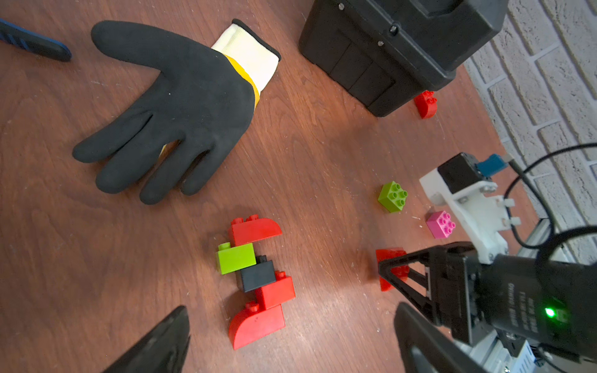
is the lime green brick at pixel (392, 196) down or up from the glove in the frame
down
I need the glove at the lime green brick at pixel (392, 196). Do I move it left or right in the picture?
right
